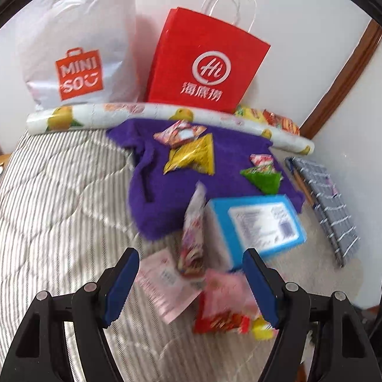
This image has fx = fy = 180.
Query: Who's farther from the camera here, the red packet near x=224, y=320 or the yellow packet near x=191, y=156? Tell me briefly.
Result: Probably the yellow packet.
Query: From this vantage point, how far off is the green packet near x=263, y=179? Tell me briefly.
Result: About 32.0cm from the camera.
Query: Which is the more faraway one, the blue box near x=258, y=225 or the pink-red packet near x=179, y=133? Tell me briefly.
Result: The pink-red packet, by depth.
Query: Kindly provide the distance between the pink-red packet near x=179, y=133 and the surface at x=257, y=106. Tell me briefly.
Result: Somewhere around 44.0cm.
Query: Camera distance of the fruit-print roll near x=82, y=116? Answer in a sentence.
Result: Its depth is about 27.1cm.
